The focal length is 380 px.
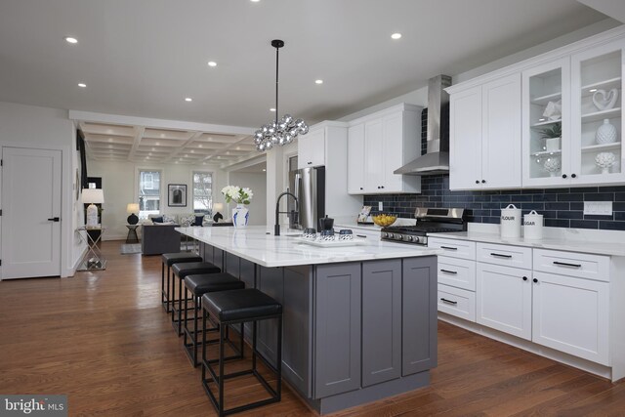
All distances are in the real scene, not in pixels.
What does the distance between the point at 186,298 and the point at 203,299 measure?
765 mm

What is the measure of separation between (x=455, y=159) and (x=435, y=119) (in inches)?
24.7

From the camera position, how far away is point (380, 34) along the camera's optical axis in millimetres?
3314

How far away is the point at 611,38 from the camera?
105 inches

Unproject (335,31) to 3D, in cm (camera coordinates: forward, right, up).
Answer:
(328, 20, 152)

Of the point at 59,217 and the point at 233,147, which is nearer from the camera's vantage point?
the point at 59,217

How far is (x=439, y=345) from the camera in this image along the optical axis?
313 cm

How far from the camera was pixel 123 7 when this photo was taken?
113 inches

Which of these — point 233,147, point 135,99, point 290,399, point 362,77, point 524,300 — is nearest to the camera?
point 290,399

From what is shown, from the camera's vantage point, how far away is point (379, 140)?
16.7ft

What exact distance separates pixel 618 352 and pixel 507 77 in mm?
2301

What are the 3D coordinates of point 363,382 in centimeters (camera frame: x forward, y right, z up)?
(218, 29, -99)

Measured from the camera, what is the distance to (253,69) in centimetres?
420

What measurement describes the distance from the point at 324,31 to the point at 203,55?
1294 mm

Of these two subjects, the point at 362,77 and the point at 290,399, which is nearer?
the point at 290,399

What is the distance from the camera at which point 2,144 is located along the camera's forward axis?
5602 mm

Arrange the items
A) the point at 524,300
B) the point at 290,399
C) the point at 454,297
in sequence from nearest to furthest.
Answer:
the point at 290,399 < the point at 524,300 < the point at 454,297

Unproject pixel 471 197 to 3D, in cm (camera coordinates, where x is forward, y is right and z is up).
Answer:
(414, 171, 12)

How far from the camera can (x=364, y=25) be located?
316 cm

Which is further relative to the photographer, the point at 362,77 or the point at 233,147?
the point at 233,147

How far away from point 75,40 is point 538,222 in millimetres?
4361

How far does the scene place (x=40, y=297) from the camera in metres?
4.69

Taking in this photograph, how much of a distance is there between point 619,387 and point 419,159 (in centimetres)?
269
